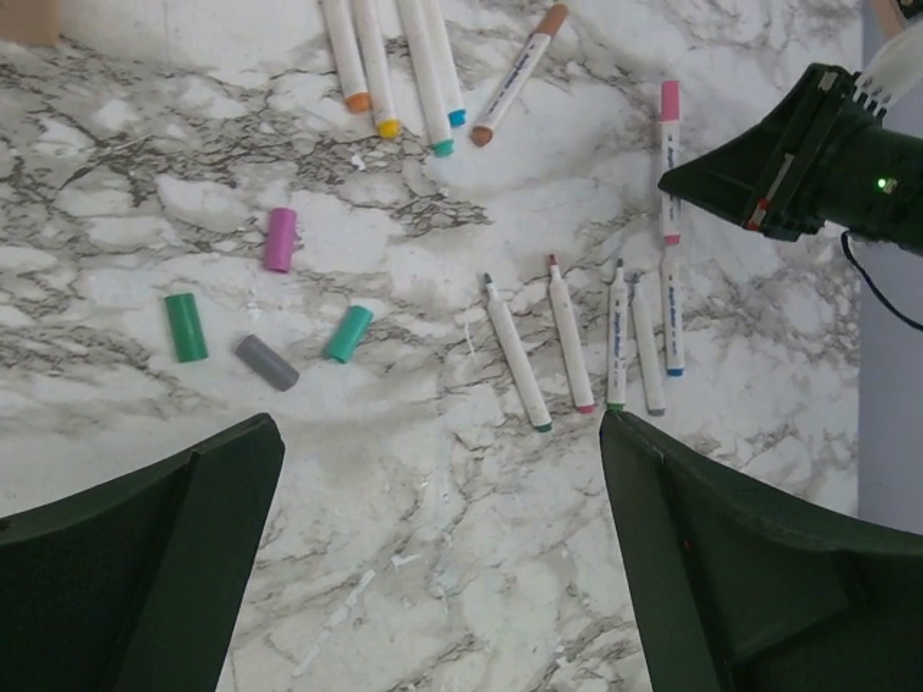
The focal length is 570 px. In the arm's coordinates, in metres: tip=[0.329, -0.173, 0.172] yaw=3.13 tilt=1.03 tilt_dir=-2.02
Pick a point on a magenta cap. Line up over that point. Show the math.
Magenta cap: pixel (280, 238)
Going straight down, the gripper lands at: (265, 396)
Gap right in the image: about 0.004 m
Gap up in the image: about 0.077 m
Image right, in the arm's axes = (cos(yaw), sin(yaw)) = (cos(3.13), sin(3.13)) = (-1.000, 0.012)
Image up, in the arm's axes = (-sin(yaw), cos(yaw)) = (-0.012, -1.000)
Move = gap right * image right + gap up * image up = 0.004 * (-1.000, 0.012) + 0.077 * (-0.012, -1.000) = (-0.005, -0.077) m
Goal = tip + move = (0.329, -0.173) + (-0.005, -0.077) = (0.324, -0.250) m
Distance to move = sqrt((-0.005)^2 + (-0.077)^2) = 0.077 m
Already lined up (within 0.02 m)? 0.077 >= 0.02, so no
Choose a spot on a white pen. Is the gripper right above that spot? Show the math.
White pen: pixel (524, 378)
Going straight down, the gripper lands at: (265, 396)
Gap right in the image: about 0.158 m
Gap up in the image: about 0.007 m
Image right, in the arm's axes = (cos(yaw), sin(yaw)) = (cos(3.13), sin(3.13)) = (-1.000, 0.012)
Image up, in the arm's axes = (-sin(yaw), cos(yaw)) = (-0.012, -1.000)
Move = gap right * image right + gap up * image up = 0.158 * (-1.000, 0.012) + 0.007 * (-0.012, -1.000) = (-0.158, -0.005) m
Goal = tip + move = (0.329, -0.173) + (-0.158, -0.005) = (0.171, -0.178) m
Distance to move = sqrt((-0.158)^2 + (-0.005)^2) = 0.158 m
Lined up (within 0.02 m)? 0.158 >= 0.02, so no
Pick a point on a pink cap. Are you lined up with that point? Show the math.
Pink cap: pixel (671, 87)
Going straight down, the gripper lands at: (265, 396)
Gap right in the image: about 0.310 m
Gap up in the image: about 0.235 m
Image right, in the arm's axes = (cos(yaw), sin(yaw)) = (cos(3.13), sin(3.13)) = (-1.000, 0.012)
Image up, in the arm's axes = (-sin(yaw), cos(yaw)) = (-0.012, -1.000)
Move = gap right * image right + gap up * image up = 0.310 * (-1.000, 0.012) + 0.235 * (-0.012, -1.000) = (-0.313, -0.231) m
Goal = tip + move = (0.329, -0.173) + (-0.313, -0.231) = (0.016, -0.404) m
Distance to move = sqrt((-0.313)^2 + (-0.231)^2) = 0.389 m
Lined up (within 0.02 m)? 0.389 >= 0.02, so no
